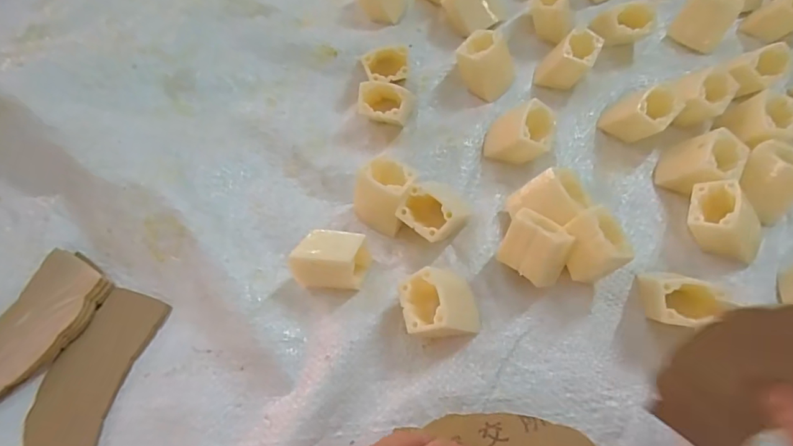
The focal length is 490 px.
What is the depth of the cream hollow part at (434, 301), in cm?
28.9
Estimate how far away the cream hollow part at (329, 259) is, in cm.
30.2
